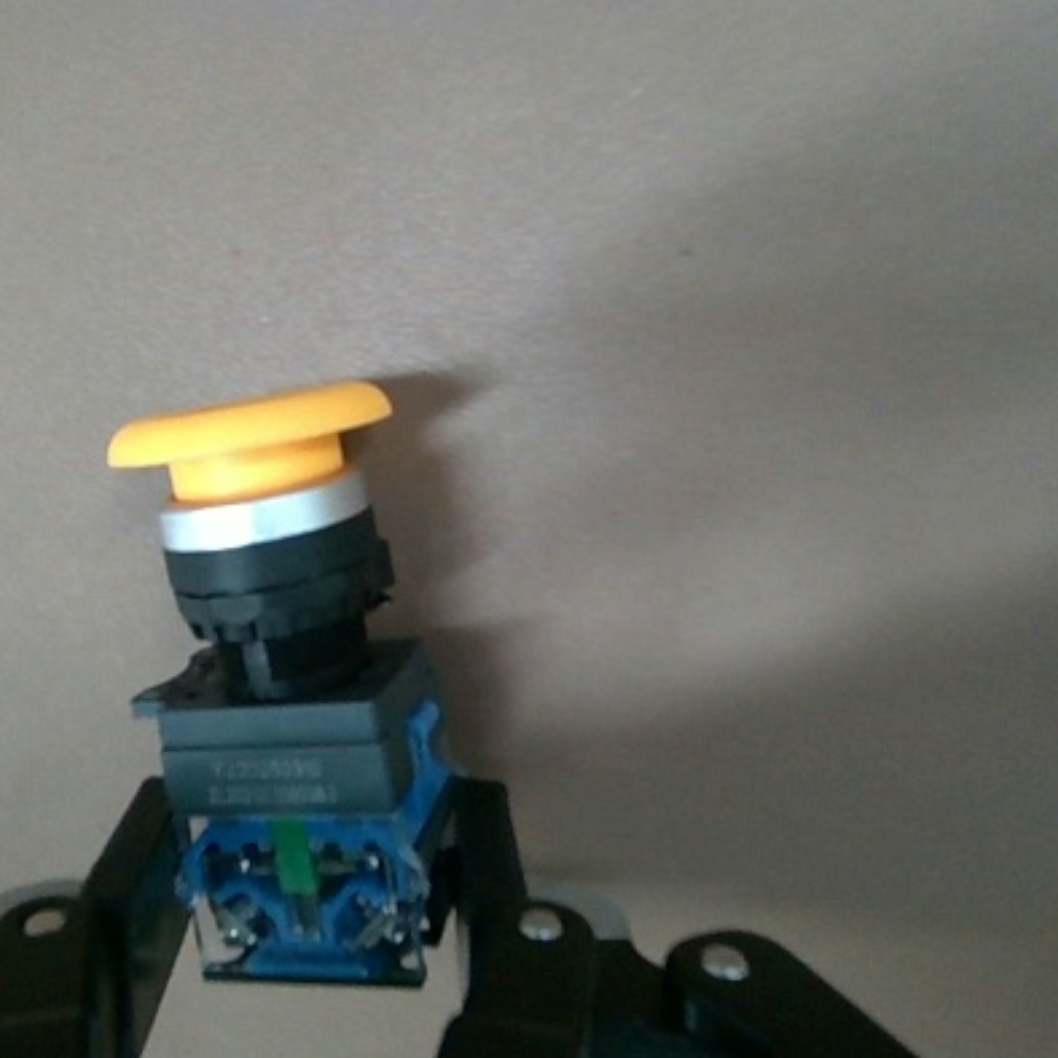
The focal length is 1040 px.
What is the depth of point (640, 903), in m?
0.16
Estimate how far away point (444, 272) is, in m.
0.15
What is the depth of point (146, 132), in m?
0.17
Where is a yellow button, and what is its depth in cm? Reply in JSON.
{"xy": [248, 449], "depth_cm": 13.2}
